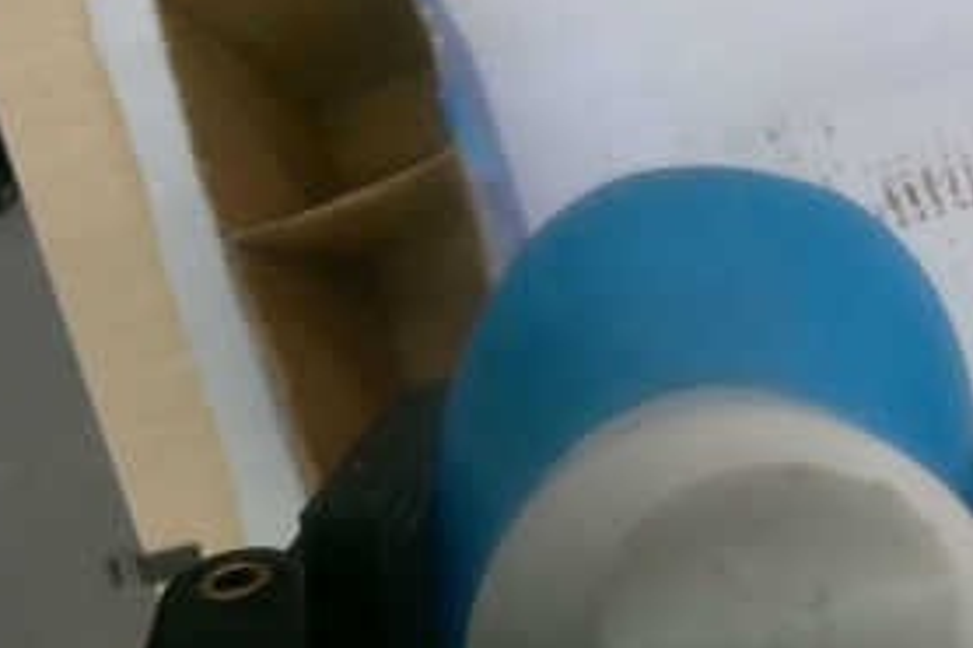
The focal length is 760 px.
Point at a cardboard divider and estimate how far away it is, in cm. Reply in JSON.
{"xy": [295, 36], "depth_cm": 35.6}
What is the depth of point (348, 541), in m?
0.073
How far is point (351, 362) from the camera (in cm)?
37.2
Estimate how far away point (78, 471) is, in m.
1.201
